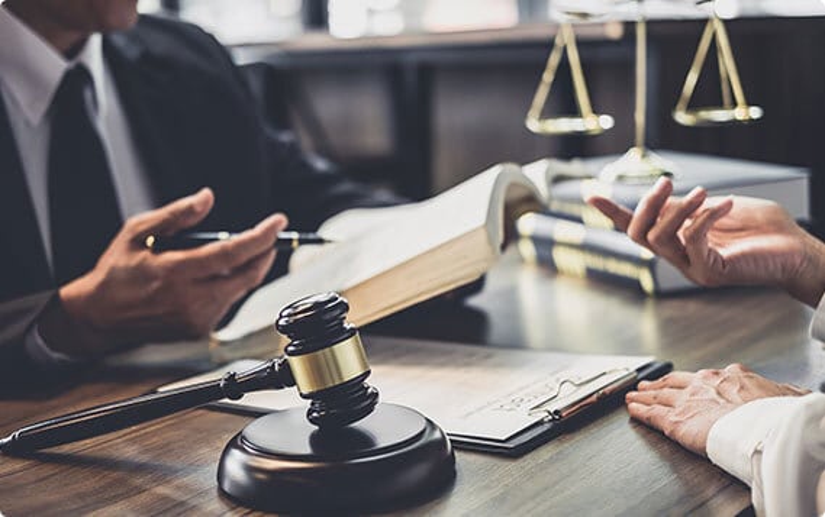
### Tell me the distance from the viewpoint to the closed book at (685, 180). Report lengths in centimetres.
I'd estimate 143.3 cm.

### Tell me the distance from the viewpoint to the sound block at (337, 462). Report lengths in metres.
The camera is 0.969 m from the sound block at (337, 462).

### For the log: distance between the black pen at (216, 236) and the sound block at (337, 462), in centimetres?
Roughly 34.4 cm in a straight line.

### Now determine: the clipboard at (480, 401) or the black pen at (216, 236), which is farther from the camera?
the black pen

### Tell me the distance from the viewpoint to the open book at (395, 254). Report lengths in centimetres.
The depth is 124.9 cm.

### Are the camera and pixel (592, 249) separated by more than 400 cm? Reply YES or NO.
NO

